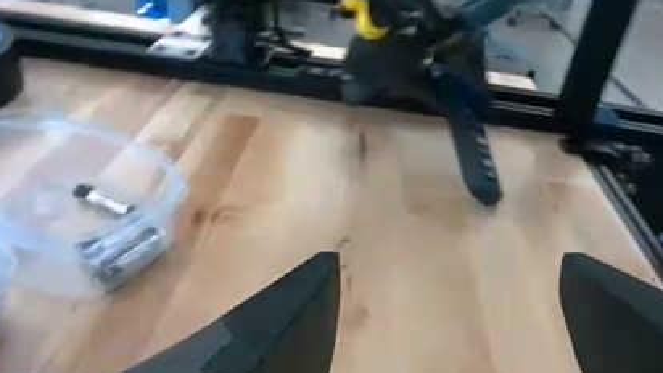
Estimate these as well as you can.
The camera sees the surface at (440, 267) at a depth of 342 millimeters.
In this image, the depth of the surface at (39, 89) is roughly 510 millimeters.
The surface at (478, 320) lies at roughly 304 millimeters from the camera.
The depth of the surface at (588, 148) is 510 millimeters.
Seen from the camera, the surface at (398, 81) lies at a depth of 440 millimeters.
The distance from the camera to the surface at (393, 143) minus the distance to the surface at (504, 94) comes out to -91 millimeters.
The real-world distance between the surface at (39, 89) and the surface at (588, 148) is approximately 530 millimeters.
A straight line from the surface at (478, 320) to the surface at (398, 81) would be 220 millimeters long.
